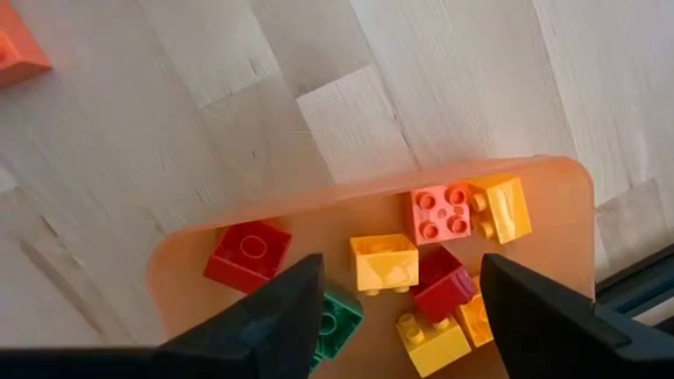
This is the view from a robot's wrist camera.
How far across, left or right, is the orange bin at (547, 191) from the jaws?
Right by 7.3 cm.
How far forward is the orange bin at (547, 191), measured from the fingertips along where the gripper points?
7.6 cm.
